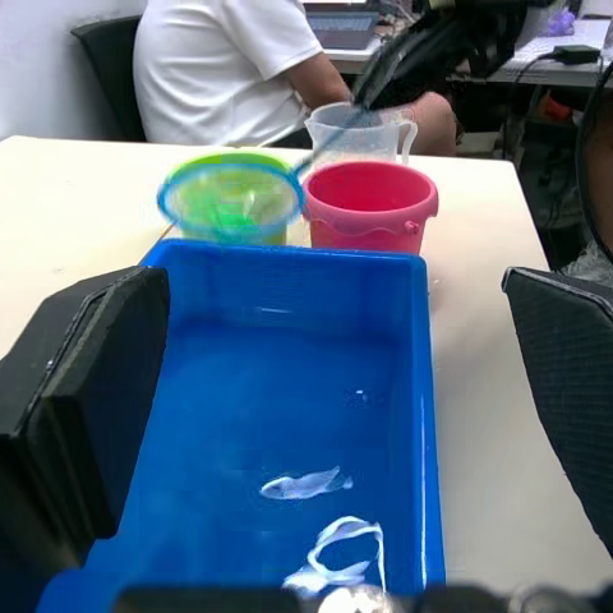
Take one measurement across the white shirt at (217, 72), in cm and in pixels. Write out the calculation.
Real span ≈ 29.0 cm
Endpoints: (134, 72), (282, 72)
Span in pixels = 282 - 134 = 148 px
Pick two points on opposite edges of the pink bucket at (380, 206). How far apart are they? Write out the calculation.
Real span ≈ 9.9 cm
Endpoints: (305, 201), (437, 210)
Span in pixels = √((437 - 305)² + (210 - 201)²) = 132 px
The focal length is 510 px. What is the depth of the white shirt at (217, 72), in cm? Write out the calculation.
Distance = focal length × real span / span in pixels = 510 × 29.0 / 148 = 99.9 cm
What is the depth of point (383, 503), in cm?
26.5
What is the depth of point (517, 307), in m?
0.10
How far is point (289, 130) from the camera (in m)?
1.03
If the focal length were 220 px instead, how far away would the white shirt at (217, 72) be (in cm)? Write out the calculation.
Distance = focal length × real span / span in pixels = 220 × 29.0 / 148 = 43.1 cm
